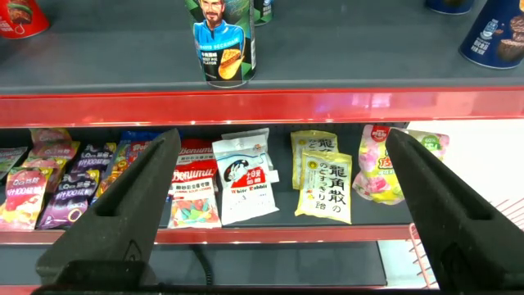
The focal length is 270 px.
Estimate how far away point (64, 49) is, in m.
0.381
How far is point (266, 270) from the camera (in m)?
0.955
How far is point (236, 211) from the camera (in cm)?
65.2
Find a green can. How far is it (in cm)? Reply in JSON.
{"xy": [223, 16], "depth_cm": 24.6}
